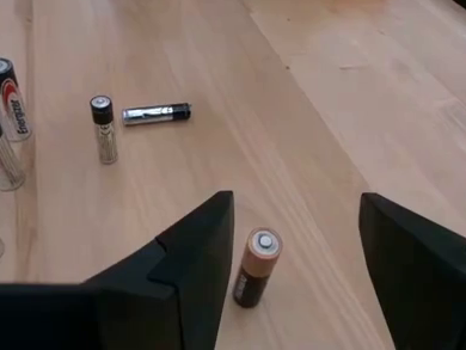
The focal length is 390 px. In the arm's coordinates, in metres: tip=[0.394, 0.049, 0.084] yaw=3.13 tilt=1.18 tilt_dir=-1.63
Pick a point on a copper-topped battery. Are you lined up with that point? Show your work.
Copper-topped battery: at (255, 266)
Spot straight below the gripper: (262, 330)
Gap right in the image ~ -0.007 m
Gap up in the image ~ 0.009 m
Image right, in the arm's axes = (cos(yaw), sin(yaw)) = (cos(3.13), sin(3.13)) = (-1.000, 0.012)
Image up, in the arm's axes = (-sin(yaw), cos(yaw)) = (-0.012, -1.000)
Move = gap right * image right + gap up * image up = -0.007 * (-1.000, 0.012) + 0.009 * (-0.012, -1.000) = (0.007, -0.009) m
Goal = tip + move = (0.394, 0.049) + (0.007, -0.009) = (0.401, 0.040) m
Distance to move = sqrt(0.007**2 + (-0.009)**2) = 0.011 m
Lined up (within 0.02 m)? 0.011 < 0.02, so yes
